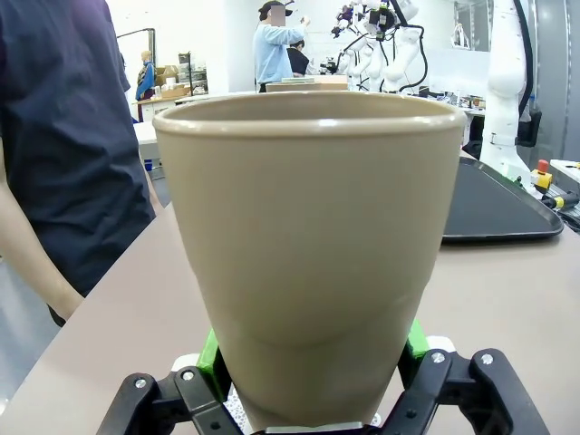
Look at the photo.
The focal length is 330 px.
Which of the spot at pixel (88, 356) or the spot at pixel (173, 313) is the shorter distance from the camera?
The spot at pixel (88, 356).
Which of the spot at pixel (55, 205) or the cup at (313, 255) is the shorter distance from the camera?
The cup at (313, 255).
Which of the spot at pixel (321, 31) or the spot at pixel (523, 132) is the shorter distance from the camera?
The spot at pixel (523, 132).
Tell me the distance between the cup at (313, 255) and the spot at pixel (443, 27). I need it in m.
6.46 m.
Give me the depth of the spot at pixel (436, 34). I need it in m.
4.79 m.
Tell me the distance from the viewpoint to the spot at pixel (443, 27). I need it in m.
4.74 m.
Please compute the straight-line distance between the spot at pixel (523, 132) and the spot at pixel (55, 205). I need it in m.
3.47 m.
